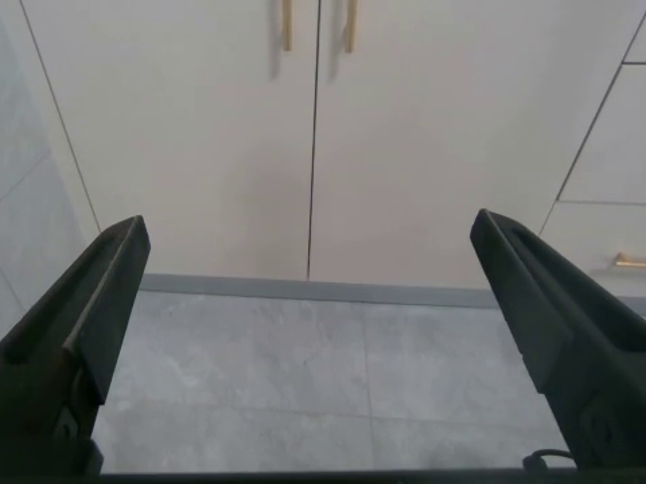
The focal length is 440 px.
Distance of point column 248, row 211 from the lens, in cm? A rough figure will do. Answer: 78 centimeters.
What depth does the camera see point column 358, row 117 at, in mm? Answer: 670 millimeters.
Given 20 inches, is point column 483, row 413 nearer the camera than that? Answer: No.
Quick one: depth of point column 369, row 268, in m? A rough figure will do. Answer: 0.88 meters.
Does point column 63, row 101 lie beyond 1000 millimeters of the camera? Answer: No.
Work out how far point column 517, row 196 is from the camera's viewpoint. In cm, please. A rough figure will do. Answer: 77 centimeters.
